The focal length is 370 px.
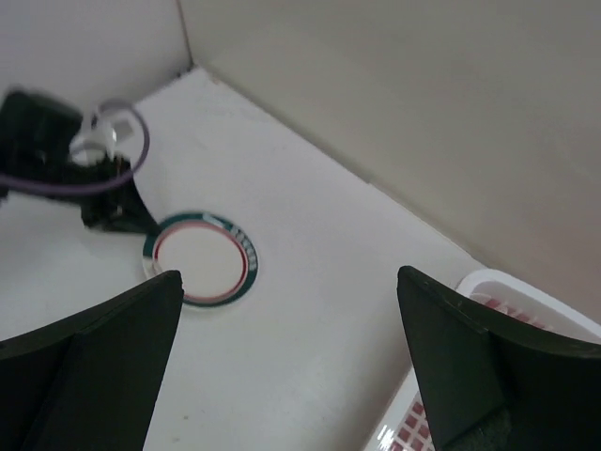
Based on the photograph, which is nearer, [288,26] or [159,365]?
[159,365]

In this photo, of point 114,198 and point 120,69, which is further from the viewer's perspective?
point 120,69

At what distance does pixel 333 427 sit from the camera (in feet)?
1.641

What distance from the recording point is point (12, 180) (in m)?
0.390

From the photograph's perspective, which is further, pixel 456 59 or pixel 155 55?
pixel 155 55

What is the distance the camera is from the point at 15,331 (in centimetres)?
52.8

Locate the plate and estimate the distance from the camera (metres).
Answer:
(199,258), 0.603 metres

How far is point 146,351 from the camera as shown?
0.114 m

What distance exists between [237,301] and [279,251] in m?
0.109

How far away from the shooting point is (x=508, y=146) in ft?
1.591

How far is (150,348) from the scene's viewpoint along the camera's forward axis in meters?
0.118

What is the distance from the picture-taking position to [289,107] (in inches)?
29.13

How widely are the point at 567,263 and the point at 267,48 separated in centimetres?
60.8

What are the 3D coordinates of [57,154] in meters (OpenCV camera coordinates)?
(-0.282, -0.085, 0.423)

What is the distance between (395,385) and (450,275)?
211mm

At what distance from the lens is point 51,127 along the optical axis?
1.313ft

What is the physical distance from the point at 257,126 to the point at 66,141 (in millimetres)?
403

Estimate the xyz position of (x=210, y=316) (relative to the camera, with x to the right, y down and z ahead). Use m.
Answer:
(-0.139, 0.133, 0.561)
